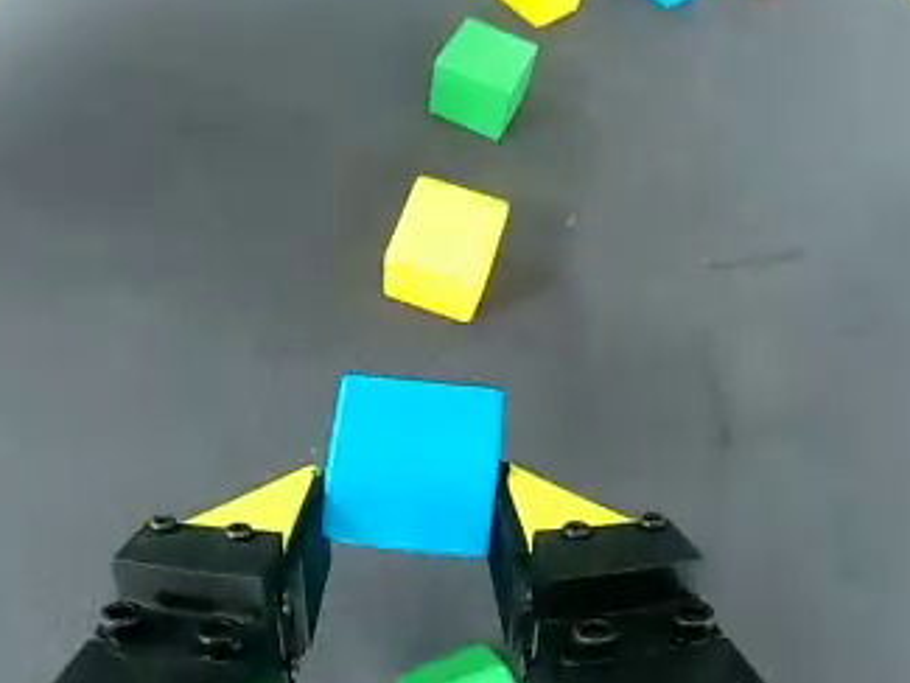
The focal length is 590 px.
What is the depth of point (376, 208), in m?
0.21
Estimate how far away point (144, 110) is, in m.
0.23
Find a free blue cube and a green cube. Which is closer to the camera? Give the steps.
Free blue cube: pixel (415, 446), depth ≈ 10.1 cm
Green cube: pixel (477, 82), depth ≈ 20.5 cm
Depths: 10.1 < 20.5
Closer to the camera: free blue cube
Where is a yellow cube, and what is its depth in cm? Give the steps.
Location: (446, 239)
Opposite edges: (395, 232), (491, 264)
Apparent size = √((491 − 395)² + (264 − 232)²) = 101 px
Actual size ≈ 2.9 cm
Distance from the camera = focal length × actual size / apparent size = 590 × 2.9 / 101 = 16.9 cm
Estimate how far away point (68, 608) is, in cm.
14.2
